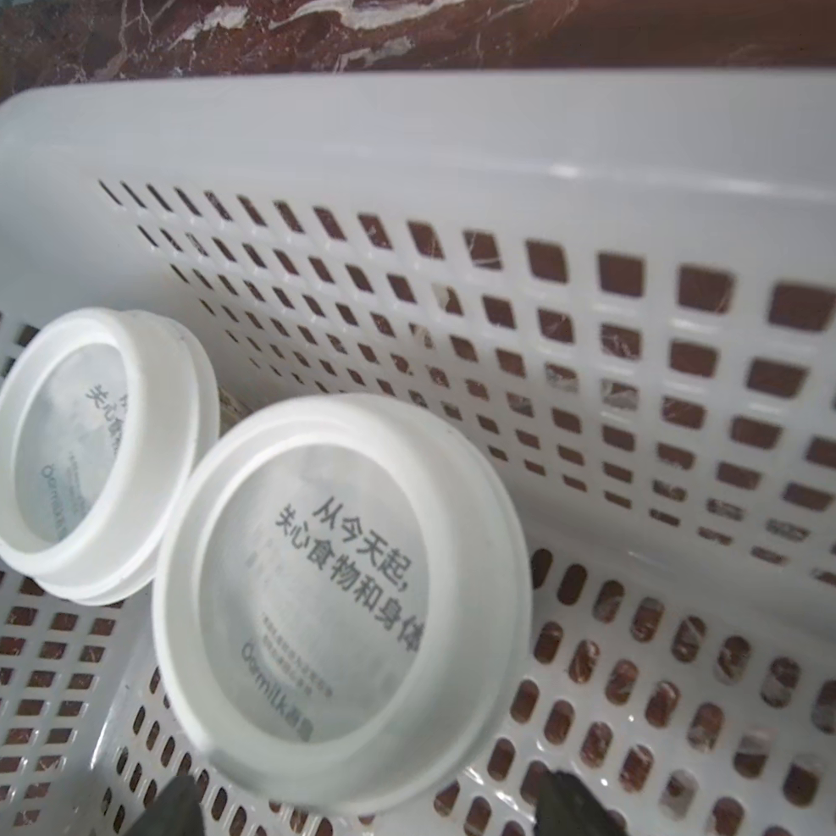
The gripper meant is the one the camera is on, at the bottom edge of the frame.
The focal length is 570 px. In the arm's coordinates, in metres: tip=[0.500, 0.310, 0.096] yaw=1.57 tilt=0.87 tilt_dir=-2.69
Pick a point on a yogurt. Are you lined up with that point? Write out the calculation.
Yogurt: at (337, 593)
Where the gripper would land if it went straight down: (366, 801)
Gap right in the picture ~ -0.004 m
Gap up in the picture ~ 0.032 m
Picture right, in the arm's axes = (cos(yaw), sin(yaw)) = (cos(1.57), sin(1.57)) = (0.001, 1.000)
Picture up, in the arm's axes = (-sin(yaw), cos(yaw)) = (-1.000, 0.001)
Move = gap right * picture right + gap up * picture up = -0.004 * (0.001, 1.000) + 0.032 * (-1.000, 0.001) = (-0.032, -0.004) m
Goal = tip + move = (0.500, 0.310) + (-0.032, -0.004) = (0.468, 0.306) m
Distance to move = sqrt((-0.032)**2 + (-0.004)**2) = 0.032 m
Lined up (within 0.02 m)? 0.032 >= 0.02, so no
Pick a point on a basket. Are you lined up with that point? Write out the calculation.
Basket: at (619, 135)
Where the gripper would land if it went straight down: (366, 801)
Gap right in the picture ~ 0.049 m
Gap up in the picture ~ 0.077 m
Picture right, in the arm's axes = (cos(yaw), sin(yaw)) = (cos(1.57), sin(1.57)) = (0.001, 1.000)
Picture up, in the arm's axes = (-sin(yaw), cos(yaw)) = (-1.000, 0.001)
Move = gap right * picture right + gap up * picture up = 0.049 * (0.001, 1.000) + 0.077 * (-1.000, 0.001) = (-0.077, 0.049) m
Goal = tip + move = (0.500, 0.310) + (-0.077, 0.049) = (0.423, 0.359) m
Distance to move = sqrt((-0.077)**2 + 0.049**2) = 0.091 m
Lined up (within 0.02 m)? 0.091 >= 0.02, so no
